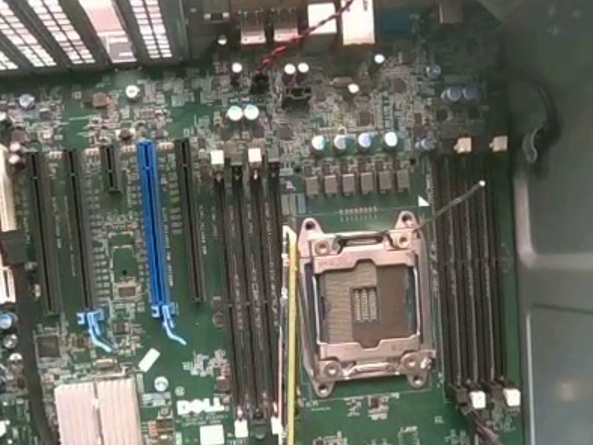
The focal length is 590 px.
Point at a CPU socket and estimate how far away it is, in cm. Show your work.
Pixel: (366, 280)
Opposite edges: (360, 231), (370, 377)
Apparent size = √((370 - 360)² + (377 - 231)²) = 146 px
True size ≈ 8.5 cm
Distance = focal length · true size / apparent size = 590 · 8.5 / 146 = 34.3 cm
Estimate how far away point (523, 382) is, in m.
0.354
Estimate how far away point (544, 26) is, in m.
0.290
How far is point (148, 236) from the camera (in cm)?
33.4
